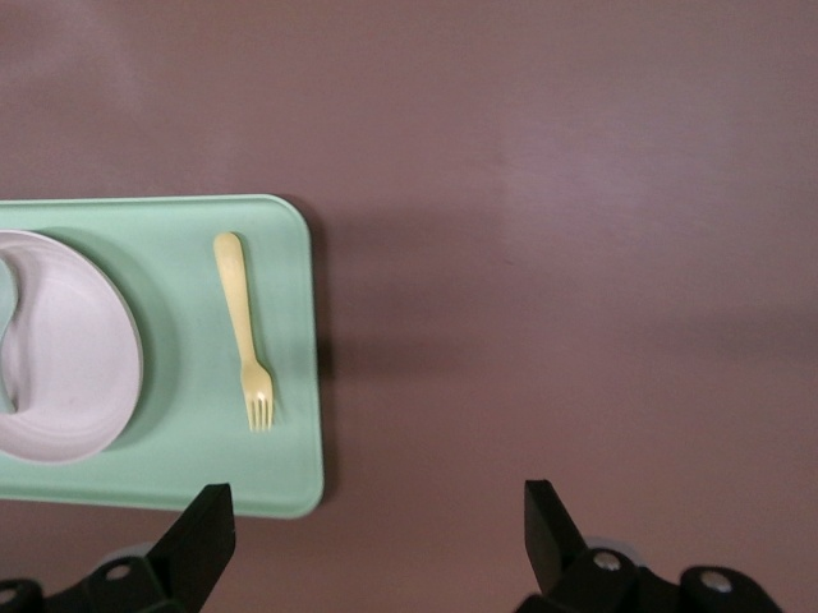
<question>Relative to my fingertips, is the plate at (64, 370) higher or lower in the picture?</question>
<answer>Higher.</answer>
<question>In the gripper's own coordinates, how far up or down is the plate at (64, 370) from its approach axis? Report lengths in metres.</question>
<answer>Down: 0.024 metres.</answer>
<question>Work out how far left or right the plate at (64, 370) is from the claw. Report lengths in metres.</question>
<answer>Left: 0.286 metres.</answer>
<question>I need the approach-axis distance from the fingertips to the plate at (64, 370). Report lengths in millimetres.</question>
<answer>259 millimetres.</answer>
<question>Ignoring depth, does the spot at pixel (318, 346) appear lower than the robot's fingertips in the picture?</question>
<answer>No.</answer>
